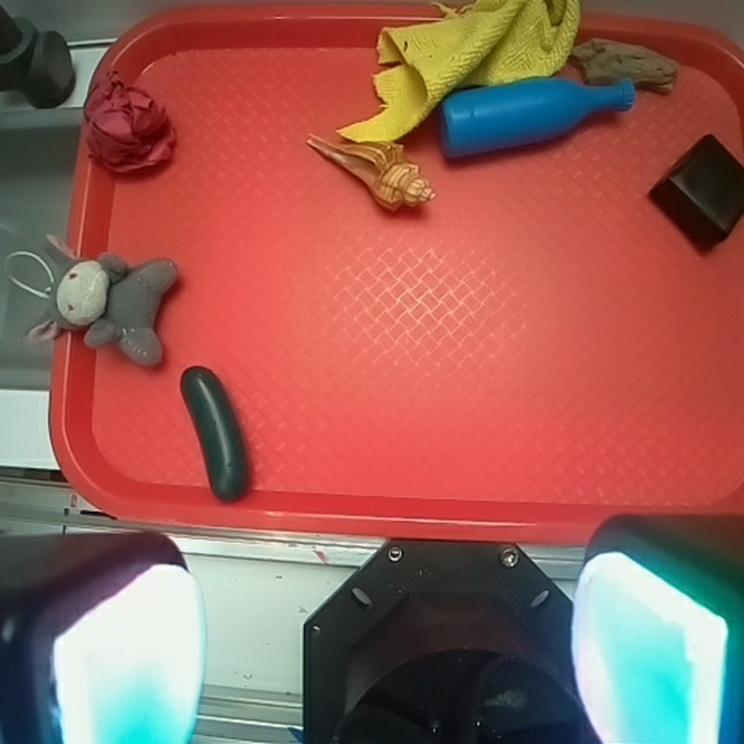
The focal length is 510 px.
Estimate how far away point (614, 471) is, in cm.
27.9
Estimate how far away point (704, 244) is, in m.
0.28
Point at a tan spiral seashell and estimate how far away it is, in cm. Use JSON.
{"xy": [375, 171], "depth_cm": 28.5}
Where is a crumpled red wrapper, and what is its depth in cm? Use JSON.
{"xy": [127, 124], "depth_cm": 28.5}
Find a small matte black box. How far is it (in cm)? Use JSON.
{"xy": [707, 189], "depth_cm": 26.9}
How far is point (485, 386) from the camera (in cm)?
28.7
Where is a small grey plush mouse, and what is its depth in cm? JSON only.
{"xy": [109, 303], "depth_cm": 29.0}
